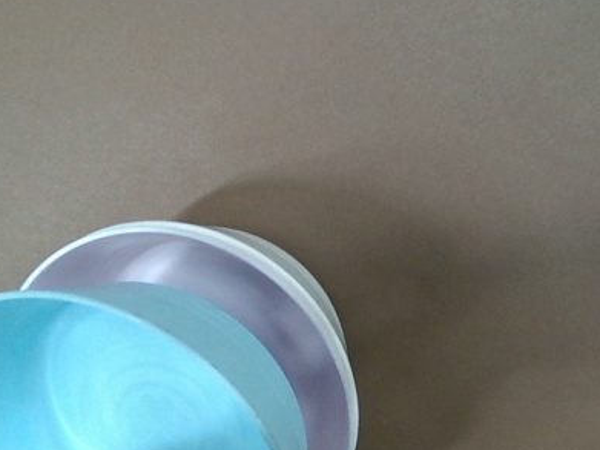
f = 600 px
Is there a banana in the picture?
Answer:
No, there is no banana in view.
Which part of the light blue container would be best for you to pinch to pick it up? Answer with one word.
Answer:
Rim
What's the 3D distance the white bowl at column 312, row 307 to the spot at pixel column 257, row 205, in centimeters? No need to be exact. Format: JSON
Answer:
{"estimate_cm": 4}
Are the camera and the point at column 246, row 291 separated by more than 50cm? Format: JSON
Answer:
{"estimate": false}
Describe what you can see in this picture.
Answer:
A light blue, round, open container sits in front of a white-rimmed one with a purplish inside, against a plain brown surface.
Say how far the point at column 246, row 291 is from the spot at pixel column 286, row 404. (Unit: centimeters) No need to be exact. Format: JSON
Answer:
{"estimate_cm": 6}
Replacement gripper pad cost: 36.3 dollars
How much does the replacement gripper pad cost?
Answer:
The replacement gripper pad costs 36.3 dollars.
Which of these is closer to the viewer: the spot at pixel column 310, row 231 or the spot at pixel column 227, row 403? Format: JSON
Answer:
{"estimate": "spot at pixel column 227, row 403"}
